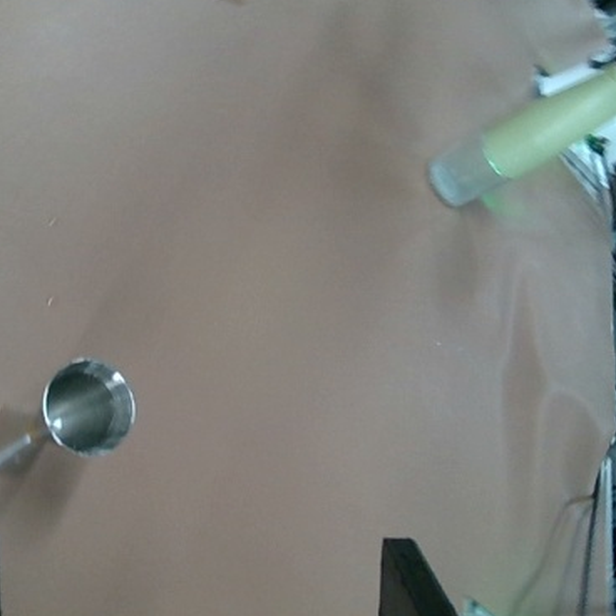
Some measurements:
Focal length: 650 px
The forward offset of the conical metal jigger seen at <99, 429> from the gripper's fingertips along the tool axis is 0.16 m.
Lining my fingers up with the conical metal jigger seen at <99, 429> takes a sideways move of 0.06 m to the left.
